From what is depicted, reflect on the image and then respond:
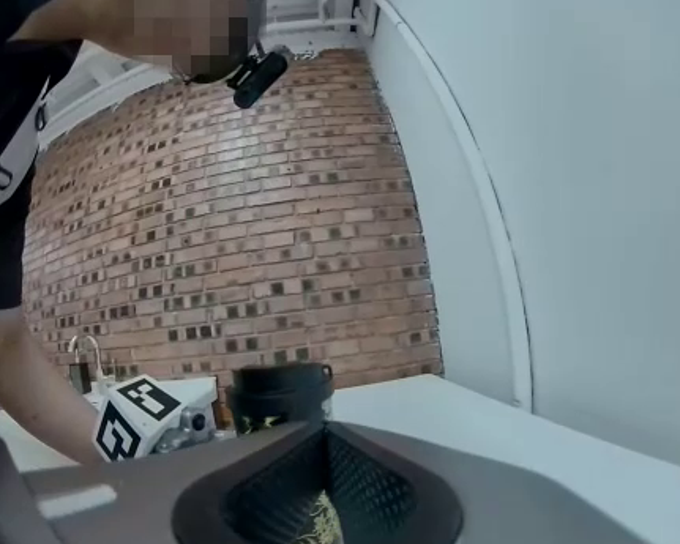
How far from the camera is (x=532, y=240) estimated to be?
401mm

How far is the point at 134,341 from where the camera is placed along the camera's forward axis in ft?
2.385

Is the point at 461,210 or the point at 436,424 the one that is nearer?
the point at 436,424

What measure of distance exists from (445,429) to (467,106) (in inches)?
29.09

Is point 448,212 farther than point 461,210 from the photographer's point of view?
Yes

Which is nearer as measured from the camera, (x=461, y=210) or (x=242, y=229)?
(x=461, y=210)

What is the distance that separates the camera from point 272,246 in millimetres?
844

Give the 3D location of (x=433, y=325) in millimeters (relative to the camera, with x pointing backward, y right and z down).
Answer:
(-824, 342, 190)

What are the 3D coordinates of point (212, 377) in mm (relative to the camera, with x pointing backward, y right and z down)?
(-720, -455, 366)

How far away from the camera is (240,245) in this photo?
0.838 m

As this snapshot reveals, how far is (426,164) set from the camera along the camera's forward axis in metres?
0.791

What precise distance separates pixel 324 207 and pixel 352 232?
14.4 cm

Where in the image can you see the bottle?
(283,391)

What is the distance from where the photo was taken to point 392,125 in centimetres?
100.6

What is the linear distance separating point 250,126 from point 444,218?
89.3 cm

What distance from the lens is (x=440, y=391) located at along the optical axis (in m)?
0.571

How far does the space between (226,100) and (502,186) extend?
4.047 ft

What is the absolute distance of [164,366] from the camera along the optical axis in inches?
28.29
